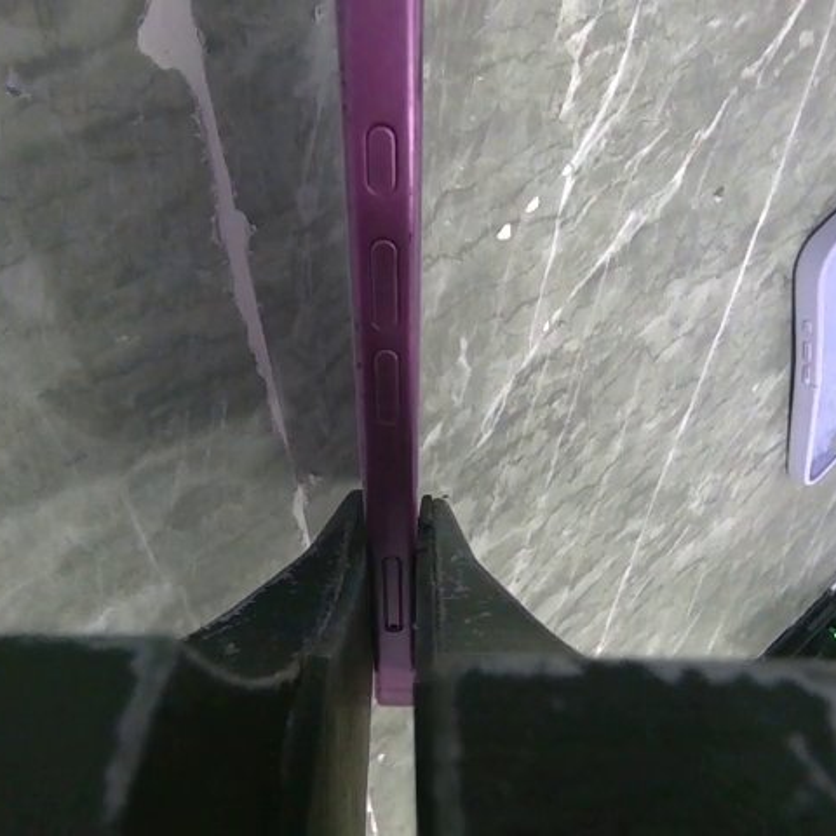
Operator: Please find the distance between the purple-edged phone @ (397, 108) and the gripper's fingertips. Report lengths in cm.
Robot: ~8.1 cm
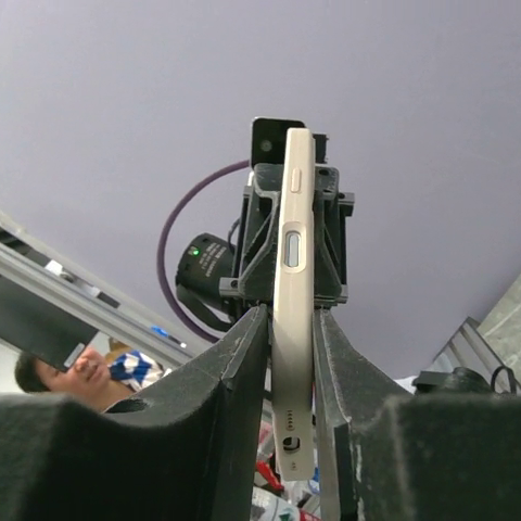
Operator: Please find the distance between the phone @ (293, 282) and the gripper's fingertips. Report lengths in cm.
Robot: ~1.1 cm
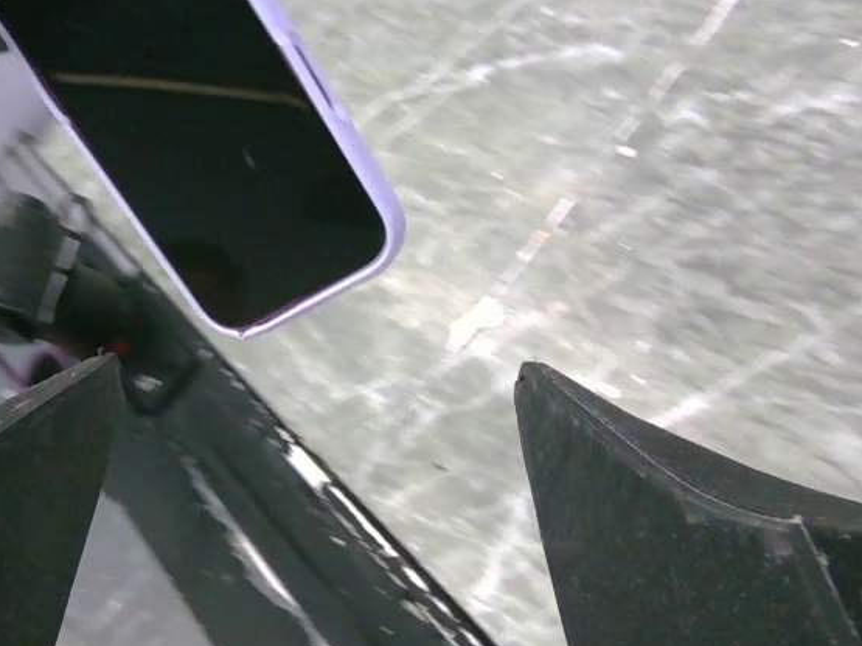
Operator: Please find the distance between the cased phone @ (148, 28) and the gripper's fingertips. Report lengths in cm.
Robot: ~10.2 cm
